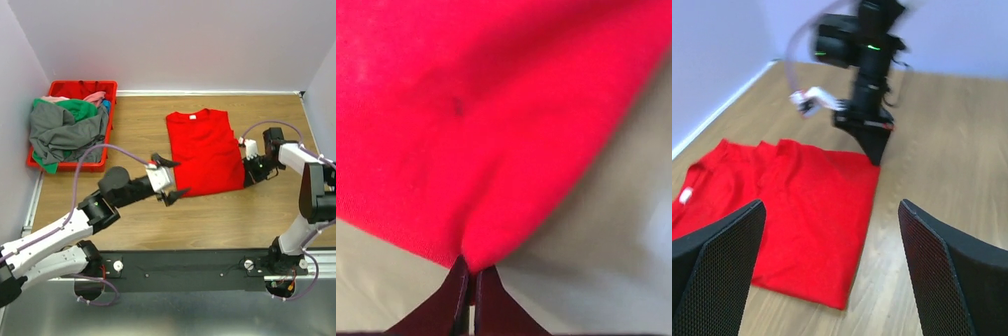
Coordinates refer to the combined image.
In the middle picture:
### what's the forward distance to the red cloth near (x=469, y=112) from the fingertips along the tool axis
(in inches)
About 1.0 inches.

